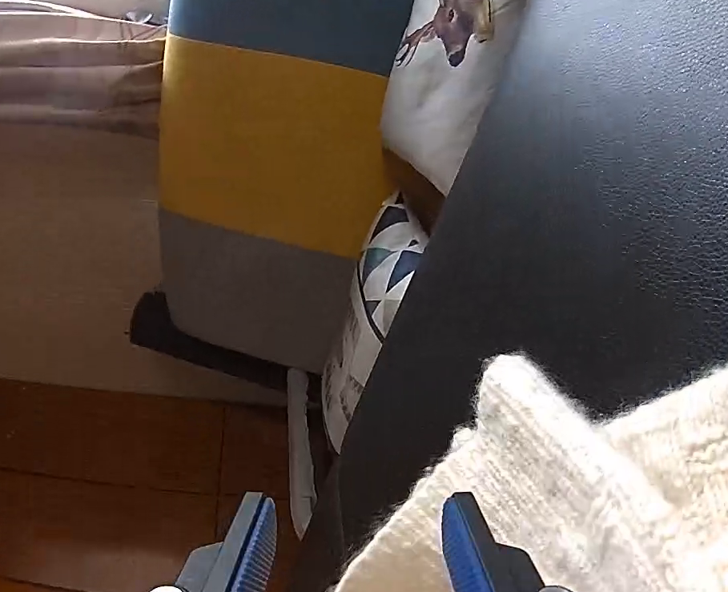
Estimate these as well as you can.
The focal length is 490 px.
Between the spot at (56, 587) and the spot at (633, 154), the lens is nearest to the spot at (633, 154).
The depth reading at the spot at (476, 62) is 52.5 cm.
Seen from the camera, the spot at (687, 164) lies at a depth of 13.4 cm.
